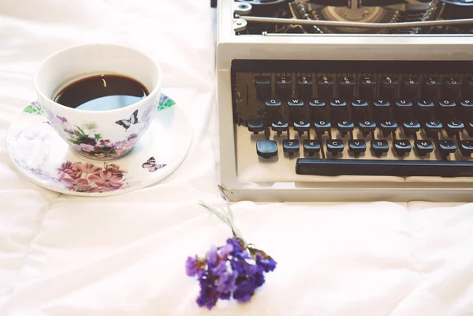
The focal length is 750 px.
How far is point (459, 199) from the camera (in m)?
0.610
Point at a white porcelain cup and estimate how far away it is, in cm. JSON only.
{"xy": [98, 122], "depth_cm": 56.8}
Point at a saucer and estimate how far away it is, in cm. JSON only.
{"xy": [91, 173], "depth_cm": 60.4}
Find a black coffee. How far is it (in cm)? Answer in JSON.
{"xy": [102, 93], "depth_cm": 61.7}
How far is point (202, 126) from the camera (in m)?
0.673
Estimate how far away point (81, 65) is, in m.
0.621
